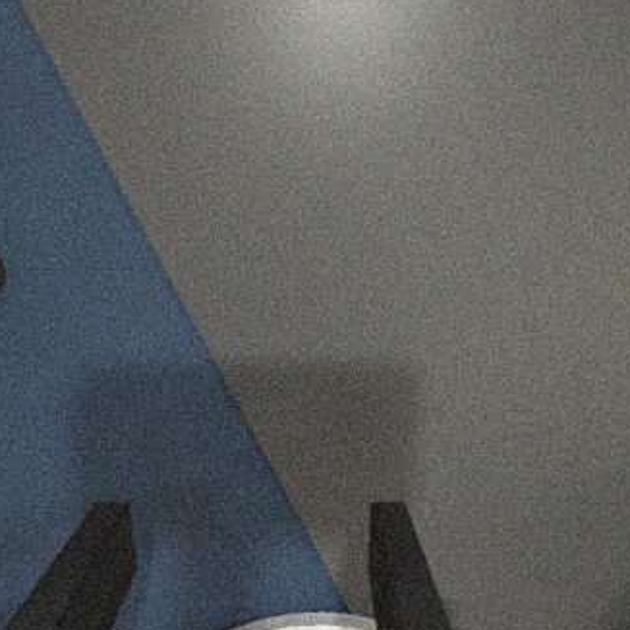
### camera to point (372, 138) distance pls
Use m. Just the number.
0.099

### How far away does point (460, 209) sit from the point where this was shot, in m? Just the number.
0.102

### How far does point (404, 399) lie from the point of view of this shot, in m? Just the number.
0.111

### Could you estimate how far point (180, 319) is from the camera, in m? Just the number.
0.107

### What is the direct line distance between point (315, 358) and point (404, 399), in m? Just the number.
0.020

